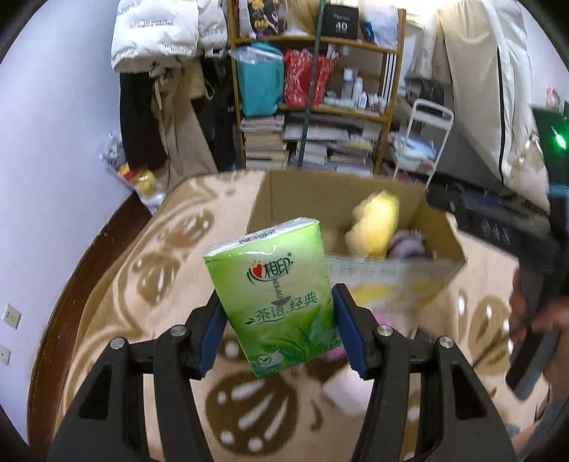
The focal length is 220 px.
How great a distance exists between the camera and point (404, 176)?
104.9 cm

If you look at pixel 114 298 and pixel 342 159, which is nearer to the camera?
pixel 114 298

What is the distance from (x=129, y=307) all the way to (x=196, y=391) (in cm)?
16.8

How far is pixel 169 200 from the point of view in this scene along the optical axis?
0.452 m

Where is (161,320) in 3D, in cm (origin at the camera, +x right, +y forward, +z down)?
(-16.5, 25.3, 12.2)

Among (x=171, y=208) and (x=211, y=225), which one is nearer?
(x=211, y=225)

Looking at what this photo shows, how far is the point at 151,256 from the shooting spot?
0.327m

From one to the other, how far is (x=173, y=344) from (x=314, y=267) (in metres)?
0.067

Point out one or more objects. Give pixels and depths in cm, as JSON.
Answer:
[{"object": "open cardboard box", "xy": [302, 198], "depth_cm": 31.1}, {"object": "white roll", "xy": [349, 395], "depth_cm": 14.6}, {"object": "green tissue pack", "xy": [274, 295], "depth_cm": 9.3}]

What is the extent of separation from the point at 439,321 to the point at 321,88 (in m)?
0.886

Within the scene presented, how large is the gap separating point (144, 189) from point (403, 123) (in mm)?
1256

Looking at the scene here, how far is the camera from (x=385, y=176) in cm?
100.8

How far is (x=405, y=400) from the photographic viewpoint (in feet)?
0.129

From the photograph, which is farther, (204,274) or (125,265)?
(125,265)

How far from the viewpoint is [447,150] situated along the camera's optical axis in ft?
3.326

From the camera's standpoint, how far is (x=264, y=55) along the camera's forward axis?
63.2cm

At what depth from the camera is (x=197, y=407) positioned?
0.578 ft

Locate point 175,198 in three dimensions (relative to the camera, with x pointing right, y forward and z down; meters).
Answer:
(-0.241, 0.453, -0.076)
